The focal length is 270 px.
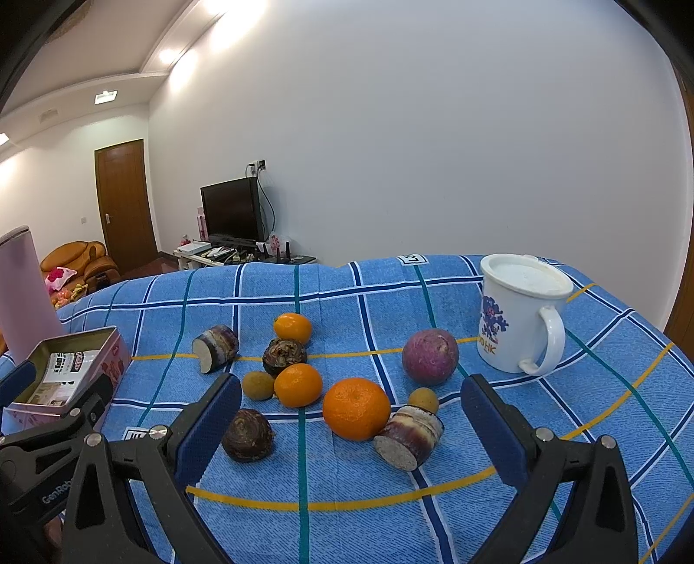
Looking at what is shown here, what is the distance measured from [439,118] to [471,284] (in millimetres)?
1012

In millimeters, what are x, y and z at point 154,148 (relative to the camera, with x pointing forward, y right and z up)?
(2628, -2851, 2198)

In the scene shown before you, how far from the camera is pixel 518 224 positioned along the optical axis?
0.935 meters

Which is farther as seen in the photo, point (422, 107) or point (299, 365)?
point (422, 107)

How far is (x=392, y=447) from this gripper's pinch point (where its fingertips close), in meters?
0.067

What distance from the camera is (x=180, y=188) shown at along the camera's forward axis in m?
2.422

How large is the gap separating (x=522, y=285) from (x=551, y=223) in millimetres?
995

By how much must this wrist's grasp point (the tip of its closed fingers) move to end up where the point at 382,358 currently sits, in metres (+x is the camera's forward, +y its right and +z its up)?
(0.137, 0.032, -0.024)

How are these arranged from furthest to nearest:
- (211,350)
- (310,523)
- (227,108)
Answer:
(227,108), (211,350), (310,523)

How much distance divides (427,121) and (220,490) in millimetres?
1318

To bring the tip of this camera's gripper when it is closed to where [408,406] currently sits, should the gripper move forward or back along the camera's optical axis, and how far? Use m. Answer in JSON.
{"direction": "forward", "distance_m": 0.040}

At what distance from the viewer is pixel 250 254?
1614 mm

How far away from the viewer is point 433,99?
0.896m

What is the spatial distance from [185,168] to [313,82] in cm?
191.4

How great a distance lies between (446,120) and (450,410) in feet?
3.862

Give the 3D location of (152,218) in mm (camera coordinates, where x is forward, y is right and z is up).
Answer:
(3250, -3143, 1282)

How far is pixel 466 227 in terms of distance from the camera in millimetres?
1074

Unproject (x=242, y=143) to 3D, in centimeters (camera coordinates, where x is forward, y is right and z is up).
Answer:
(163.2, -80.1, 116.2)

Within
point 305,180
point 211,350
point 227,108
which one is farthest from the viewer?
point 227,108

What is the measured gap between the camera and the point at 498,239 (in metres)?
1.010

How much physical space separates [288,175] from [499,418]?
1.712m

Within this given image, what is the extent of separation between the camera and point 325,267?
34.5 centimetres

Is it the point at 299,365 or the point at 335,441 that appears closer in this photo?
the point at 335,441

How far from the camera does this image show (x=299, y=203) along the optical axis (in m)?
1.547

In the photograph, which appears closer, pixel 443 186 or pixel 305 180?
pixel 443 186

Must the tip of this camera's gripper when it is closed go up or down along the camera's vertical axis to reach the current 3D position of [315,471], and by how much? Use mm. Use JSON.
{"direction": "down", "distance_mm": 81}

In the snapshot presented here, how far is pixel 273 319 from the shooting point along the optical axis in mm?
305
